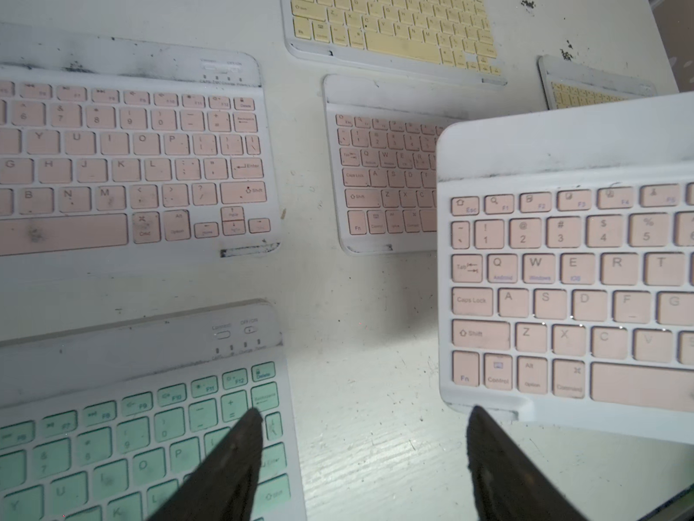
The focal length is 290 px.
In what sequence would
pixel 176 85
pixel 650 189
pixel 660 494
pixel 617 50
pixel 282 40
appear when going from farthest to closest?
pixel 617 50 > pixel 660 494 > pixel 282 40 > pixel 176 85 > pixel 650 189

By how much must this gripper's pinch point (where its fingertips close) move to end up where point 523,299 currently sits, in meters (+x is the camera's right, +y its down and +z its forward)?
(0.081, -0.031, 0.042)

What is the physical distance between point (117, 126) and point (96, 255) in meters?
0.078

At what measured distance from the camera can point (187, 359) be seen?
0.174 metres

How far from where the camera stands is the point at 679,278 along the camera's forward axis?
0.374 ft

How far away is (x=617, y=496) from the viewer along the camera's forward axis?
0.254 metres

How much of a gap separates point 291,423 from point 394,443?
0.074m

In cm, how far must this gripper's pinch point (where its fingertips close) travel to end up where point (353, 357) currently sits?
11.1

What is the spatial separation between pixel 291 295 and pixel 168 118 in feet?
0.447

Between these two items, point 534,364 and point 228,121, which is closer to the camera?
point 534,364

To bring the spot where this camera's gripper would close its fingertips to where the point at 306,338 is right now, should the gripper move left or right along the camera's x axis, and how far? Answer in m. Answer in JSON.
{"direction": "left", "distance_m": 0.032}

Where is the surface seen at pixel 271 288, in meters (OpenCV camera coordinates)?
(-0.050, 0.017, 0.201)

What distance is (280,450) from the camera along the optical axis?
180mm

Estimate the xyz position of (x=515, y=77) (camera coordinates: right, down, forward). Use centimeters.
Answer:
(19.5, -19.9, 32.3)

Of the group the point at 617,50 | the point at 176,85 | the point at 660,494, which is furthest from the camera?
the point at 617,50

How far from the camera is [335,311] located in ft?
0.688

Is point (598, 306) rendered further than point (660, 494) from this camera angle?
No

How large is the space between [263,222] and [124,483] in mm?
150

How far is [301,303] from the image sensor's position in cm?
20.4

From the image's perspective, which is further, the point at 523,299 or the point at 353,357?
the point at 353,357

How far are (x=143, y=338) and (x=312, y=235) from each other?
0.115 m

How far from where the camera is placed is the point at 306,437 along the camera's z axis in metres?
0.188

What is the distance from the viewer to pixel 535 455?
23.6 centimetres

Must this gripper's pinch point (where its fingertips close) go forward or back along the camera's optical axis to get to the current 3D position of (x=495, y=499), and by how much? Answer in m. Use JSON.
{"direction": "back", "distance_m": 0.018}

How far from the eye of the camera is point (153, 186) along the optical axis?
0.188m

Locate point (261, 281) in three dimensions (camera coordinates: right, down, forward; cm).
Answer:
(-5.6, 1.3, 19.9)

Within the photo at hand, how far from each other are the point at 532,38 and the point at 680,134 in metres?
0.333
